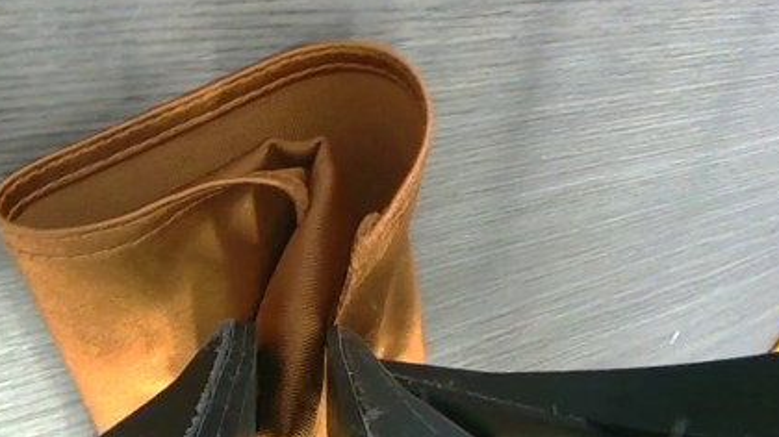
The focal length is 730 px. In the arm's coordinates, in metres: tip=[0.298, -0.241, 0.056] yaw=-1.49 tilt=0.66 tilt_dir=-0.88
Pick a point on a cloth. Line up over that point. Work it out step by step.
Cloth: at (255, 199)
Spot straight below the gripper: (261, 311)
Offset right in the image ≈ 0.007 m
Offset up in the image ≈ 0.021 m
Image right, in the arm's axes = (cos(yaw), sin(yaw)) = (cos(-1.49), sin(-1.49)) = (0.081, -0.997)
Image up, in the arm's axes = (-sin(yaw), cos(yaw)) = (0.997, 0.081)
Move = offset right × image right + offset up × image up = 0.007 × (0.081, -0.997) + 0.021 × (0.997, 0.081) = (0.022, -0.005) m
Goal = tip + move = (0.298, -0.241) + (0.022, -0.005) = (0.320, -0.246) m
Distance to move = √(0.022² + (-0.005)²) = 0.023 m
Lined up before moving (within 0.02 m)? 0.023 ≥ 0.02, so no
